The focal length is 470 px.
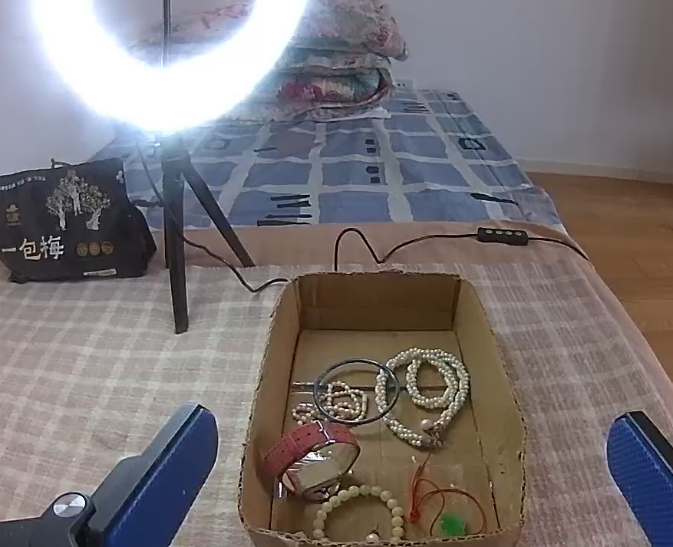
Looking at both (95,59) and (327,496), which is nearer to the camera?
(327,496)

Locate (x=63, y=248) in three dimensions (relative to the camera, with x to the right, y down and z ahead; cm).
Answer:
(-35.4, -3.0, 53.5)

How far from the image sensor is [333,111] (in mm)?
1163

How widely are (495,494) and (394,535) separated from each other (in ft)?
0.26

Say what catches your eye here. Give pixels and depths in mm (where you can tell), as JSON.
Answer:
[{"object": "red watch", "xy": [313, 449]}, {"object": "tripod", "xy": [174, 228], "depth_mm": 469}, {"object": "cream bead bracelet", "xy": [360, 512]}, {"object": "shallow cardboard box", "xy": [282, 350], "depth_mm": 396}, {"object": "dark bangle", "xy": [357, 385]}, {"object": "green pendant", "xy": [446, 520], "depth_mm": 277}]

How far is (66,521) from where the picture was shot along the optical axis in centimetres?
6.8

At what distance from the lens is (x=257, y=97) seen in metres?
1.14

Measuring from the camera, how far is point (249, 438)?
286 millimetres

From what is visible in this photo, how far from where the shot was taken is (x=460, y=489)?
0.986 ft

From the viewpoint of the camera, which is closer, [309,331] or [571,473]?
[571,473]

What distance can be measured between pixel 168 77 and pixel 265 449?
0.33 m

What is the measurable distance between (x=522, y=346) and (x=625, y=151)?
5.408 ft

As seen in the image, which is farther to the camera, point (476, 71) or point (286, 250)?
point (476, 71)

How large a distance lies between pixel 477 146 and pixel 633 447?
1.02 meters

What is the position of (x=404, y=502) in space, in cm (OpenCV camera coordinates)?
(4.3, 15.8, 29.6)

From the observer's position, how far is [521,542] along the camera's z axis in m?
0.27

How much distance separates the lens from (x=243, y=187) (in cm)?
82.4

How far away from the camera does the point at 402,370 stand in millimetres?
408
